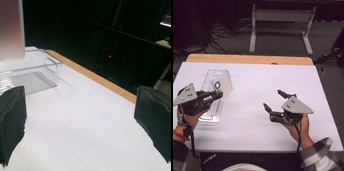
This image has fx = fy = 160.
> What's the camera's distance to the spot at <104, 64>? [m] Reply in plain English.
The depth of the spot at <104, 64> is 2.08 m.
> Length of the straight line joining the spot at <156, 73> and the spot at <169, 58>? [m] Reply in plain English.
Measured in 3D, the distance from the spot at <156, 73> to the spot at <169, 58> is 0.18 m.
> Judge whether the spot at <106, 85> lies more than 0.91 m away from the camera.
no
